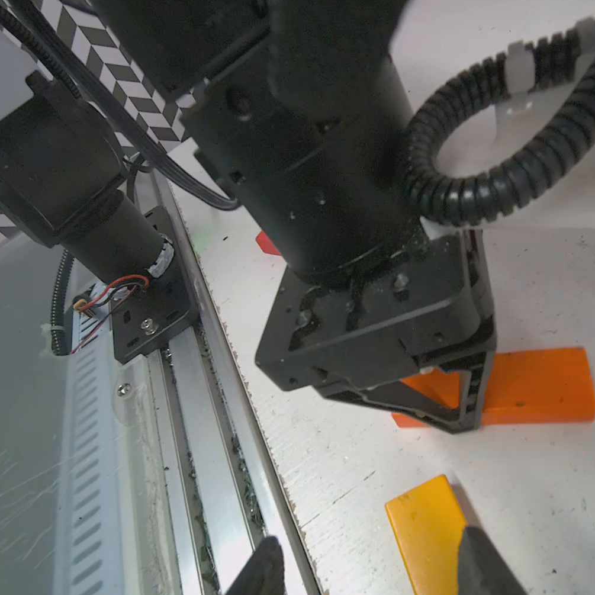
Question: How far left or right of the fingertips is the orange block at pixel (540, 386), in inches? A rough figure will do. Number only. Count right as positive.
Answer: 3

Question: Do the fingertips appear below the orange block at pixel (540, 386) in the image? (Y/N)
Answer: Y

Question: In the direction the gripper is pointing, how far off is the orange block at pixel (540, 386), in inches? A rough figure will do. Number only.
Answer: 3

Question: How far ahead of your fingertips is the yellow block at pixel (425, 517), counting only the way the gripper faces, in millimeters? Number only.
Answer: 47

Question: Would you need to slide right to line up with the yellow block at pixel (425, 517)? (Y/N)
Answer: Y

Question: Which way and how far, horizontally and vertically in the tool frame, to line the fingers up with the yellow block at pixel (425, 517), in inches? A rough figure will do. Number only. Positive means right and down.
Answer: (1, 2)

